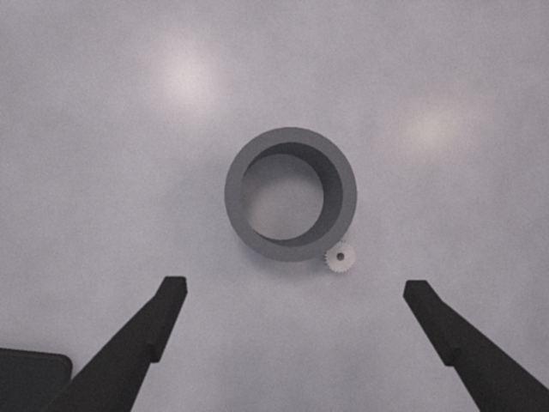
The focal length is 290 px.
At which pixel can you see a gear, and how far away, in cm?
(342, 257), 25.6 cm

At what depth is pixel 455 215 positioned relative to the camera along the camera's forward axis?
28.3cm

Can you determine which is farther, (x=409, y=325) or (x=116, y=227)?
(x=409, y=325)

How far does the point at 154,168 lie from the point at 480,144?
1.003ft

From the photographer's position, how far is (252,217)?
0.256m

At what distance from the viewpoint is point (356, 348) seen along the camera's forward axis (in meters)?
0.269

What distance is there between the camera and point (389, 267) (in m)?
0.273

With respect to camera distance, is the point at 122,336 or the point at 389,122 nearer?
the point at 122,336

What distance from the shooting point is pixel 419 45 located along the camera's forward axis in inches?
10.95

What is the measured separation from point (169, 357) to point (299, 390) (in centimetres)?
11.8

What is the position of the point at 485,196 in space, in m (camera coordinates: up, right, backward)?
(0.009, 0.207, -0.287)

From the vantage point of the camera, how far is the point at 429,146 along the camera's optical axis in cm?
27.9

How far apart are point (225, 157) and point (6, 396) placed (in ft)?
0.810

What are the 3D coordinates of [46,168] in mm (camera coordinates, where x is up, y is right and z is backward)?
(30, -181, -234)

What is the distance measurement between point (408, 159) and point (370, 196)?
0.052 meters

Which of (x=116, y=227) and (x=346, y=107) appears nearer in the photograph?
(x=116, y=227)

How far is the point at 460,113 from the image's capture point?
284 mm

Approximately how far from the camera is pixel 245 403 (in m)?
0.255
